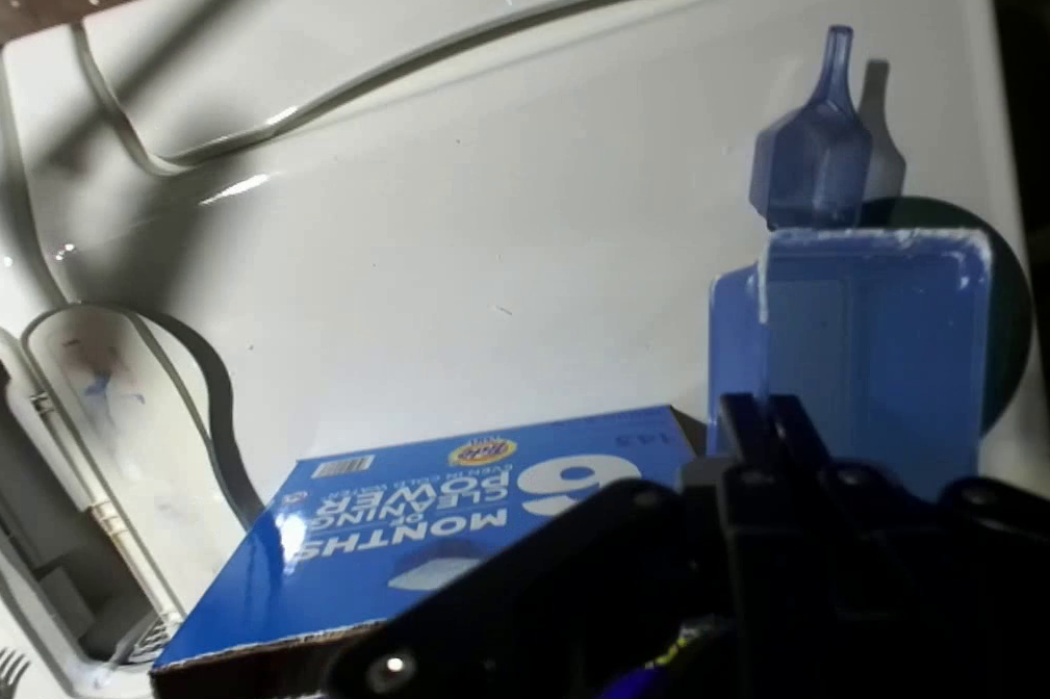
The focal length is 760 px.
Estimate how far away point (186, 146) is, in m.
0.53
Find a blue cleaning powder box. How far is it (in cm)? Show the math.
Position in the image: (386, 519)
Endpoints: (154, 664), (583, 418)
Size in the image = sqrt((583 - 154)**2 + (664 - 418)**2) = 495 px
True size ~ 31.1 cm
Depth = focal length * true size / size in the image = 760 * 31.1 / 495 = 47.7 cm
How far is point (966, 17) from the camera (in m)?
0.54
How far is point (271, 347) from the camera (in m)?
0.55
